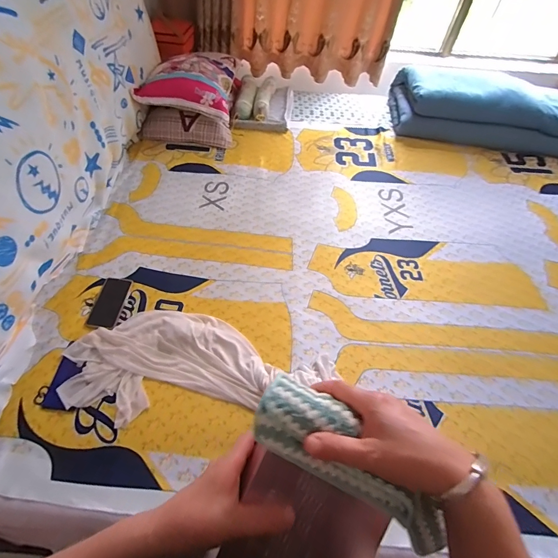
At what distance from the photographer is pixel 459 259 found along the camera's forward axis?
124.4 cm

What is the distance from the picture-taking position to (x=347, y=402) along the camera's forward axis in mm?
327

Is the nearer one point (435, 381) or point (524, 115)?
point (435, 381)

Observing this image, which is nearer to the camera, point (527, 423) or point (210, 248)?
point (527, 423)

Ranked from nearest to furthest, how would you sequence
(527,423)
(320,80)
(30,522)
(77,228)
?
1. (30,522)
2. (527,423)
3. (77,228)
4. (320,80)

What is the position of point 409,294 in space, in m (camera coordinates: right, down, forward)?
(0.390, 0.040, 1.126)

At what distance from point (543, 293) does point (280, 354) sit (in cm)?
87.7

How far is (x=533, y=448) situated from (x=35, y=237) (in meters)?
1.297

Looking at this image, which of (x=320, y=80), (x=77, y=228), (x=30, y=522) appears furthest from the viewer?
(x=320, y=80)

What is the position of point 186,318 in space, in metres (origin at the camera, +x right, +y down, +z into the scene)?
(-0.258, 0.104, 0.953)

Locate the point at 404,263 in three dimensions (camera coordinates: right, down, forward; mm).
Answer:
(404, -56, 1200)

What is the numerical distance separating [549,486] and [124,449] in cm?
90.9

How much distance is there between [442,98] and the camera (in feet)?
5.407

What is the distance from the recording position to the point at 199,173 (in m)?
1.376

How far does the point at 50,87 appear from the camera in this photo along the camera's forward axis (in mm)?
872

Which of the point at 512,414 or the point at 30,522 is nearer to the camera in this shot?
the point at 30,522

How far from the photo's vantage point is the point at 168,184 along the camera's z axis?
130.9 centimetres

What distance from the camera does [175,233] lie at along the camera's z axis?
1177 mm

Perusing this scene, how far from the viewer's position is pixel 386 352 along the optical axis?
38.79 inches

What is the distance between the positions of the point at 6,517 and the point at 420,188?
63.43 inches

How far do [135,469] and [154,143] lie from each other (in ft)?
4.143

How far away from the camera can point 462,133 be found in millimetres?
1752

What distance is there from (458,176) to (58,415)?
1687 mm
